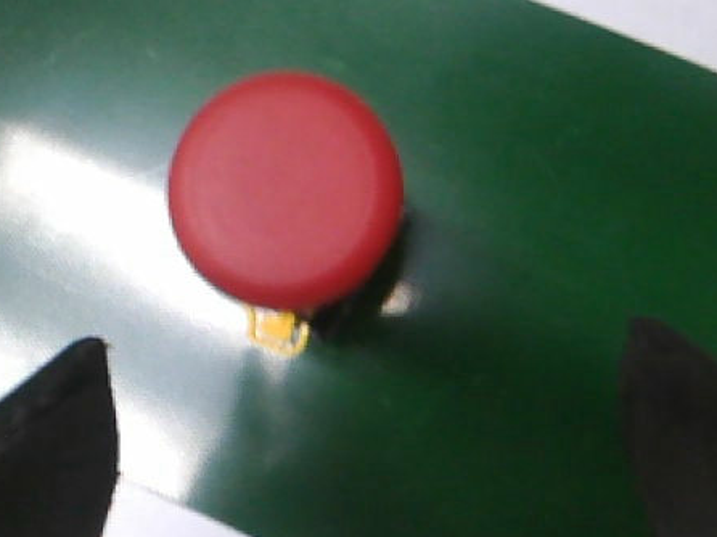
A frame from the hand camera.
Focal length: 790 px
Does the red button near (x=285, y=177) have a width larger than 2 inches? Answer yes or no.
No
